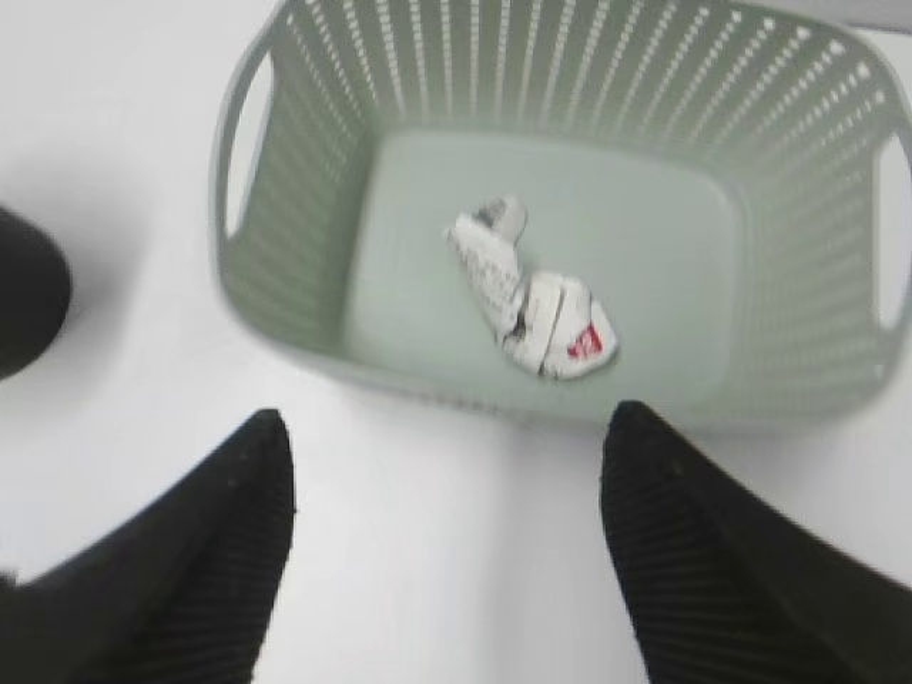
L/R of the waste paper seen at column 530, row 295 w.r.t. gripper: right
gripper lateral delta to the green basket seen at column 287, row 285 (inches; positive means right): -2.2
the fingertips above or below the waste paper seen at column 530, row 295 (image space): below
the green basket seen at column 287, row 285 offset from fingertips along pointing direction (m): 0.127
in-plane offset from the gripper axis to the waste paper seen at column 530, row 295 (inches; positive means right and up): (1.3, -1.2)
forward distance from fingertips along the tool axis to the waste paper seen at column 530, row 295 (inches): 5.8
